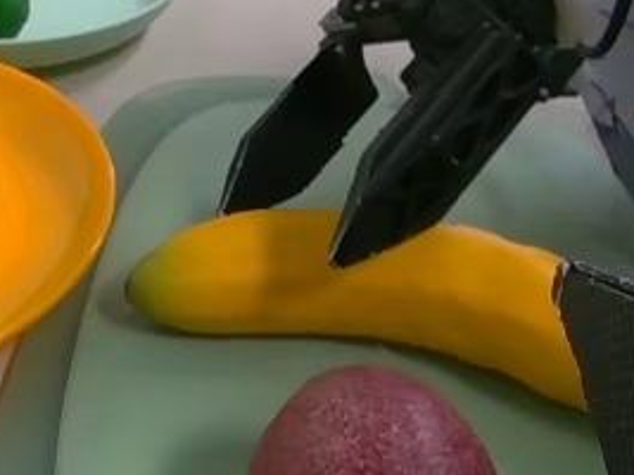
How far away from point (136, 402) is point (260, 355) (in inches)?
1.62

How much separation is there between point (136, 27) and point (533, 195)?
189mm

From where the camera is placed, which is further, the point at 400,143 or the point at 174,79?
the point at 174,79

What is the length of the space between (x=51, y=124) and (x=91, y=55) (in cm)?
8.9

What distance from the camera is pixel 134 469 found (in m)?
0.24

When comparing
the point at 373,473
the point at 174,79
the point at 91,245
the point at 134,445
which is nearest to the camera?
the point at 373,473

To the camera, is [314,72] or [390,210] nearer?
[390,210]

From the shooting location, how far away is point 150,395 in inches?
10.31

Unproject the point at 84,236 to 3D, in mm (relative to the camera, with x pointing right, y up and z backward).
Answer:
(-75, 0, -297)

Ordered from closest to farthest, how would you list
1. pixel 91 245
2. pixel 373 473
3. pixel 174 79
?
pixel 373 473, pixel 91 245, pixel 174 79

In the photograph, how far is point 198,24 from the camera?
0.46 metres

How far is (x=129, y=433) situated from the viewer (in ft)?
0.82

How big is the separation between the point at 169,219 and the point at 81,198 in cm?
3.2

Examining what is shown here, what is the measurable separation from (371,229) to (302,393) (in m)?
0.06

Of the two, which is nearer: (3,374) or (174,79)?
(3,374)

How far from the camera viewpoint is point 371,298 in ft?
0.91

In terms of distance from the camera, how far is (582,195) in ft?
1.24

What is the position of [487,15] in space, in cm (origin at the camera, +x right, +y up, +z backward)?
(4.5, 5.9, -25.9)

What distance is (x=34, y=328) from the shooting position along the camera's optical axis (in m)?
0.28

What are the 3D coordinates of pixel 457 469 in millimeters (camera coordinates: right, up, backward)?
(28, -47, -198)

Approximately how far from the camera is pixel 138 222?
1.054ft

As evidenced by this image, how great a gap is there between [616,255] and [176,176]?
0.16m

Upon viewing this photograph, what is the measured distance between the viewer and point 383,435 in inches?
7.74
